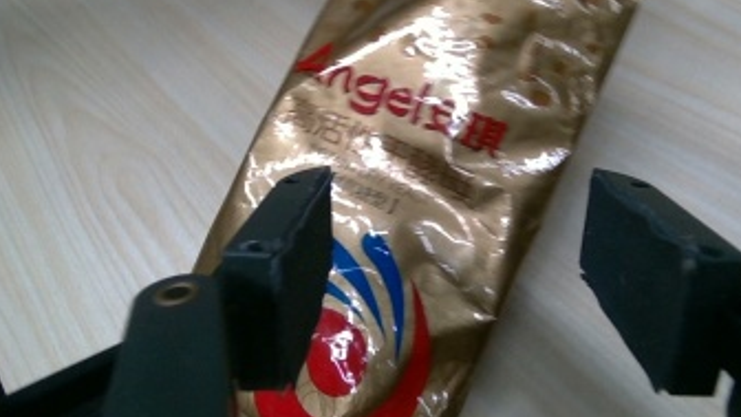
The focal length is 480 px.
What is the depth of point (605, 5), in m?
0.13
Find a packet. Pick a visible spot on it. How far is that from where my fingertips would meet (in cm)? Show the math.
Where the fingertips would meet: at (449, 193), depth ≈ 11.2 cm
Packet: at (453, 67), depth ≈ 13.5 cm
Ahead = object depth − fingertip depth = 13.5 − 11.2 = 2.3 cm
Right of the fingertips ≈ 0.3 cm
Down from the fingertips ≈ -3.4 cm
Total distance = √(ahead² + right² + down²) = √(2.3² + 0.3² + (-3.4)²) = 4.1 cm
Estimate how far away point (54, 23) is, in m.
0.25
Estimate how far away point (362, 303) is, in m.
0.12
